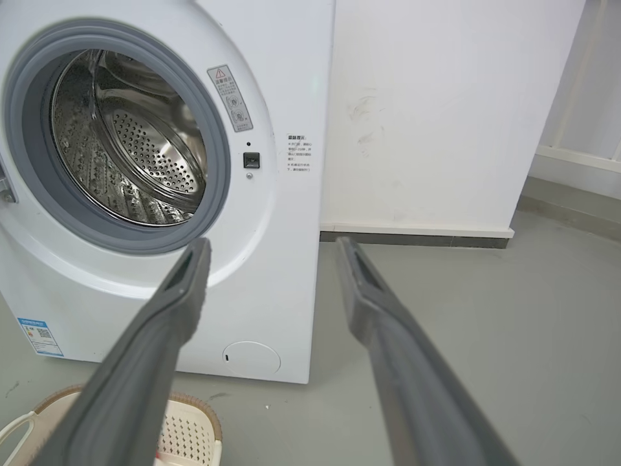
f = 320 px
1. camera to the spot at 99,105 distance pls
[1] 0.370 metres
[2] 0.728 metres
2
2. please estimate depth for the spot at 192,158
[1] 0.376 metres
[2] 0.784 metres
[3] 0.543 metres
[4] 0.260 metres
2
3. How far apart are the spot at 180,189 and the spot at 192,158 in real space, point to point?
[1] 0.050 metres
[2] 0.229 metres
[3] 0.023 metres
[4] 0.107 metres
4
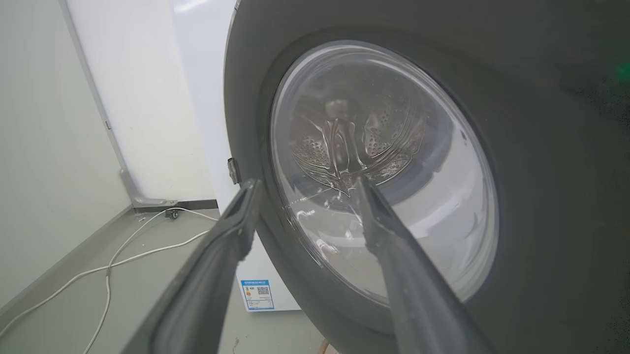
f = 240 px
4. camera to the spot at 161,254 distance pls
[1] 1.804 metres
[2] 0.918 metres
2
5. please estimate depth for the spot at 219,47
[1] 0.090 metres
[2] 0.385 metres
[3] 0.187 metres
2
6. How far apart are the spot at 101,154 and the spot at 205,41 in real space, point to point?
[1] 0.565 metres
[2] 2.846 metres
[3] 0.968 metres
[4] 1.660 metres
3
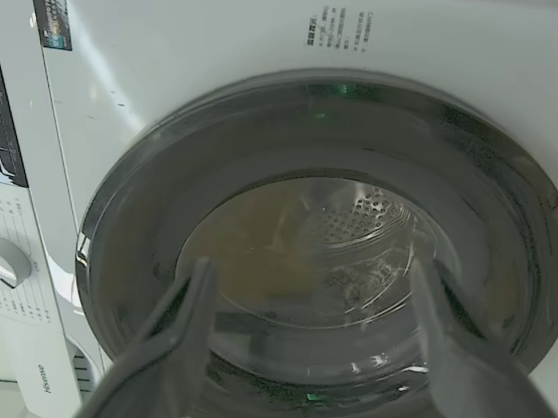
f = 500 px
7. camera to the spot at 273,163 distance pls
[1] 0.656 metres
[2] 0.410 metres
2
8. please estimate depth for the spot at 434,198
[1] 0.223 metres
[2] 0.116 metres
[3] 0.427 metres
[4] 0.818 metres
3
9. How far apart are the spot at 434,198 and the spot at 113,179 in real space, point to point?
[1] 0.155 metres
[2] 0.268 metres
2
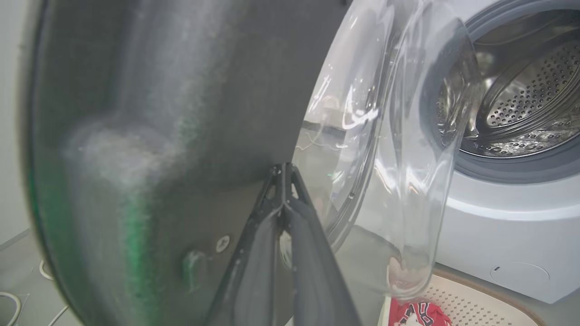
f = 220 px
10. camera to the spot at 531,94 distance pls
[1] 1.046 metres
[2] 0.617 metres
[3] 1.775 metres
2
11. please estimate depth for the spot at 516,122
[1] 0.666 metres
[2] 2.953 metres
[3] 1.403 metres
1
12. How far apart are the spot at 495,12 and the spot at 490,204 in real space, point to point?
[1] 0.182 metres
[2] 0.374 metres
2
